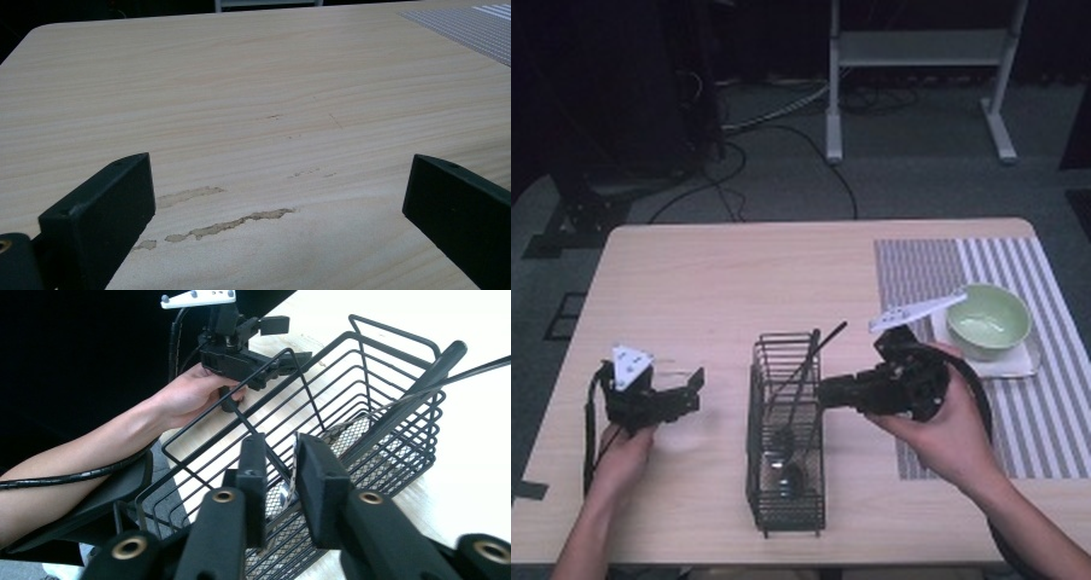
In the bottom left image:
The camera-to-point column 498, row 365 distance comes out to 4 inches.
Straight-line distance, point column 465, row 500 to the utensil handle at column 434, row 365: 6 inches.
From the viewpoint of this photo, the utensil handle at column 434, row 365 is 5 inches away.
